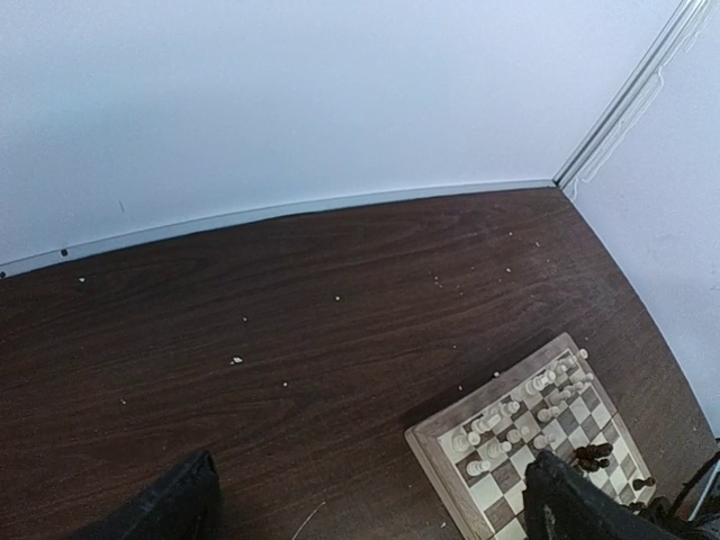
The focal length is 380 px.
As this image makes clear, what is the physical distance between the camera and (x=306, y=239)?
1.577 ft

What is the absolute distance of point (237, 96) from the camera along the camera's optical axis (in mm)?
347

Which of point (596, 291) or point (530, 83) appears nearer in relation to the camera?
point (530, 83)

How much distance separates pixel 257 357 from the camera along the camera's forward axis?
37.5 cm

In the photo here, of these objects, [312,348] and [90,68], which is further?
[312,348]

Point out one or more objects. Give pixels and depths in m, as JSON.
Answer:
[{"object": "board", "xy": [439, 450], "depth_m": 0.349}, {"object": "dark tabletop", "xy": [236, 360], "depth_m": 0.368}]

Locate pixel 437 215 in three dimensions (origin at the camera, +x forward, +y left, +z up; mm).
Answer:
(582, -105, 103)

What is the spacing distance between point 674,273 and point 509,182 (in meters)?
0.42

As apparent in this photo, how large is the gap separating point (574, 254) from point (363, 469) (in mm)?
551

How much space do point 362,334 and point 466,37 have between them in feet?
1.27

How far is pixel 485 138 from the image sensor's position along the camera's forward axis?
1.928 ft

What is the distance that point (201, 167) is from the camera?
39.9 cm

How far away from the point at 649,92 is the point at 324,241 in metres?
0.72

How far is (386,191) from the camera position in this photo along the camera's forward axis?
0.59 m

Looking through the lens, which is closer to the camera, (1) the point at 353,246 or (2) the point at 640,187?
(1) the point at 353,246

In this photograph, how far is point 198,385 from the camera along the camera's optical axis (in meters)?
0.34

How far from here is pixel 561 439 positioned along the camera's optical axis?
39.2 centimetres

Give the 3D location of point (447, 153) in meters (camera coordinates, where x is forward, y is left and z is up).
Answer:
(0.580, -0.124, 0.205)
